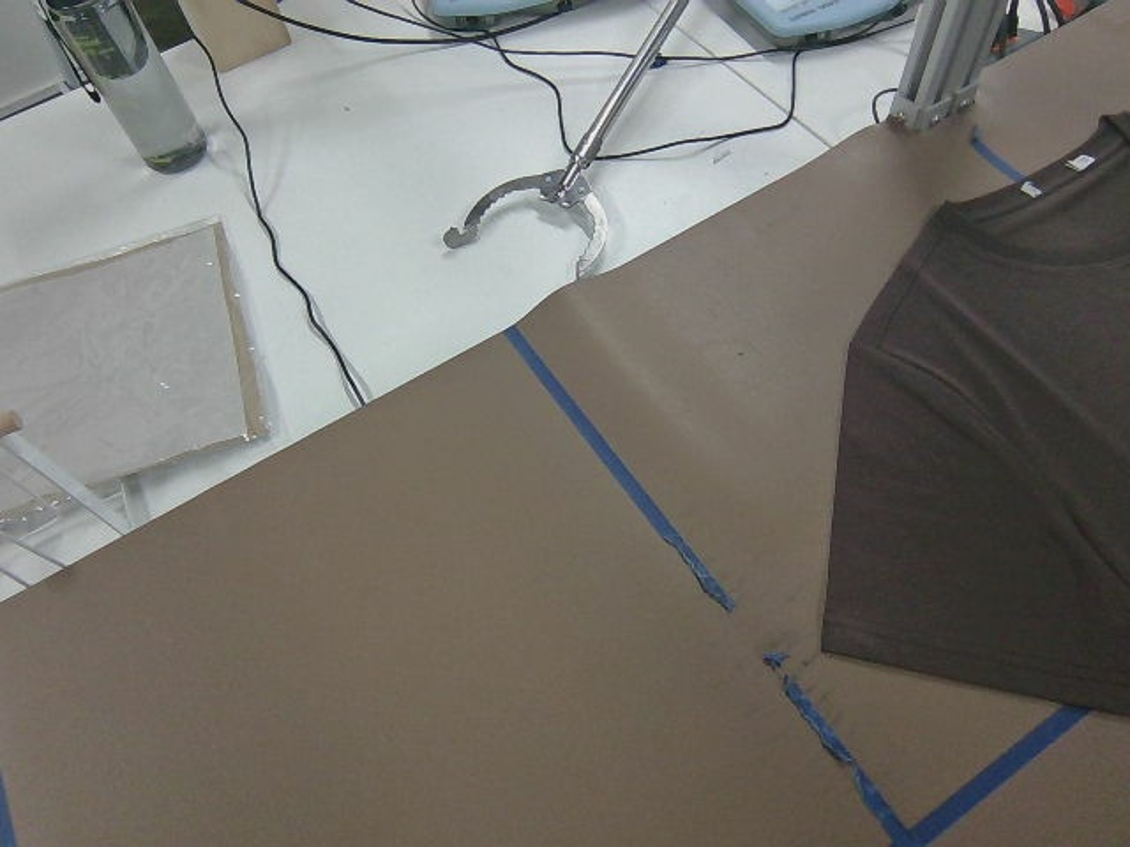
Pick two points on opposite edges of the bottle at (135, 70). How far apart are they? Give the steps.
True size ≈ 6.7 cm
Endpoints: (101, 94), (159, 54)
Size in the image = sqrt((159 - 101)^2 + (94 - 54)^2) = 70 px
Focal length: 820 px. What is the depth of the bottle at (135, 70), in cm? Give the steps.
Distance from the camera = focal length * true size / size in the image = 820 * 6.7 / 70 = 78.5 cm
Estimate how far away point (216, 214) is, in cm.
83.7
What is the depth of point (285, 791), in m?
0.448
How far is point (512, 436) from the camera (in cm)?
55.1
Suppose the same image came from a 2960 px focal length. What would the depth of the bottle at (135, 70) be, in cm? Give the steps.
Distance from the camera = focal length * true size / size in the image = 2960 * 6.7 / 70 = 283.3 cm
